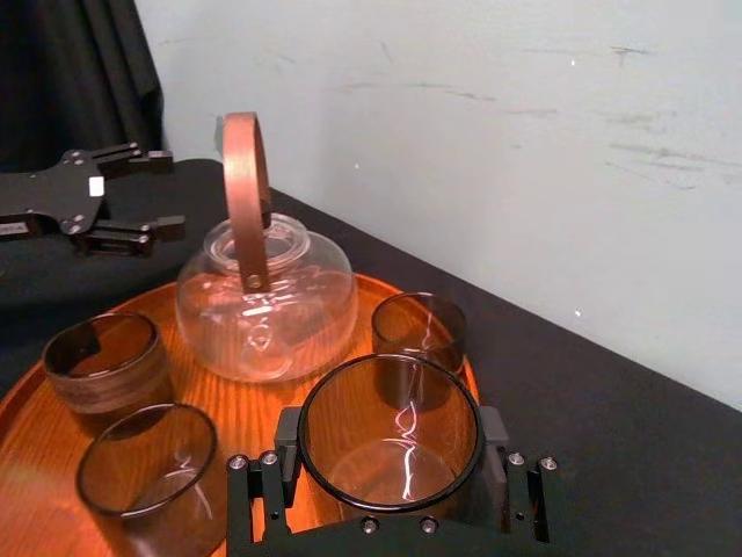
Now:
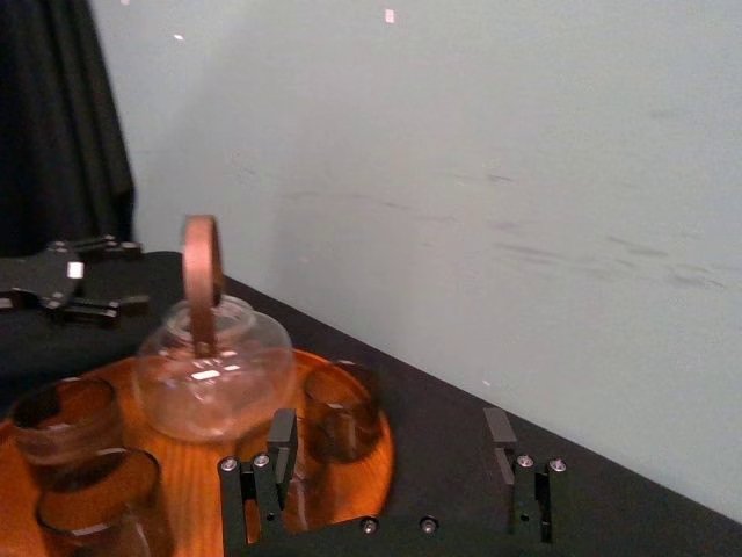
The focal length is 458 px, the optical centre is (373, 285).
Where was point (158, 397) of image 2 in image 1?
[204, 334]
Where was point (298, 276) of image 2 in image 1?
[349, 186]
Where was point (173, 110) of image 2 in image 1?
out of view
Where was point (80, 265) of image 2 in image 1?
[102, 180]
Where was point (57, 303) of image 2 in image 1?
[79, 228]
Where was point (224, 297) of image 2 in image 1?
[273, 216]
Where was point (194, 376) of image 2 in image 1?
[244, 313]
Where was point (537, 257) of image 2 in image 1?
[674, 160]
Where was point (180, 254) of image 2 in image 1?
[218, 164]
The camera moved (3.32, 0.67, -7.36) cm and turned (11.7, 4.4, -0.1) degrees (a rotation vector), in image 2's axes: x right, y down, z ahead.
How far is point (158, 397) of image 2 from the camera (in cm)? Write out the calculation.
Same point in image 1: (204, 334)
Lens distortion: small
Without the rotation = (204, 334) rotated by (-11.7, -4.4, 0.1) degrees = (154, 435)
Shift in y = 435 - 397 = 38 px
Pixels from centre = 435 - 285 = 150 px
Depth = (focal length · move down - pixels from centre · move ahead) / shift = (458 · 0.67 - 150 · (-7.36)) / 38 = (306.86 - (-1104)) / 38 = 1410.86 / 38 = 37.1 cm
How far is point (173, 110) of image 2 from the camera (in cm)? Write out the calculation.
Same point in image 1: out of view, so can't triangulate
Estimated depth ≈ 79.3 cm
